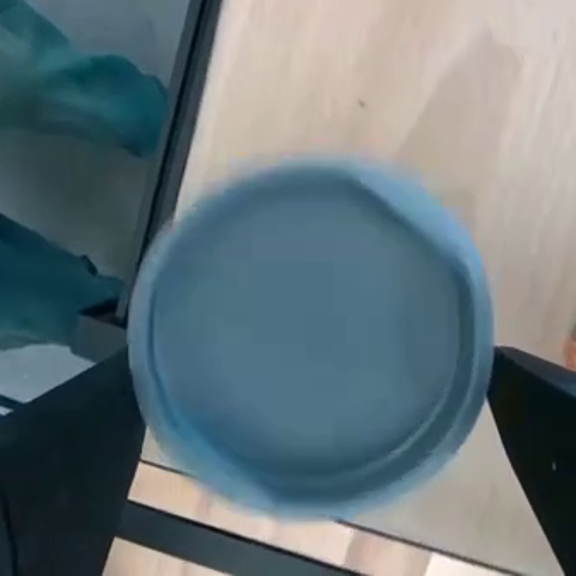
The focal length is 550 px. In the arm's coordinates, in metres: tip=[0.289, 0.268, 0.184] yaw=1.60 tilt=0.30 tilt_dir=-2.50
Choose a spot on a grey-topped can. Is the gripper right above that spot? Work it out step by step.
Grey-topped can: pixel (313, 337)
Where the gripper would land: (329, 364)
Error right in the picture ~ -0.003 m
Error up in the picture ~ 0.006 m
Picture right, in the arm's axes = (cos(yaw), sin(yaw)) = (cos(1.60), sin(1.60)) = (-0.029, 1.000)
Picture up, in the arm's axes = (-sin(yaw), cos(yaw)) = (-1.000, -0.029)
Move = error right * picture right + error up * picture up = -0.003 * (-0.029, 1.000) + 0.006 * (-1.000, -0.029) = (-0.006, -0.003) m
New position = tip + move = (0.289, 0.268) + (-0.006, -0.003) = (0.283, 0.265) m
Distance to move = sqrt((-0.006)**2 + (-0.003)**2) = 0.007 m
Lined up (within 0.02 m)? 0.007 < 0.02, so yes
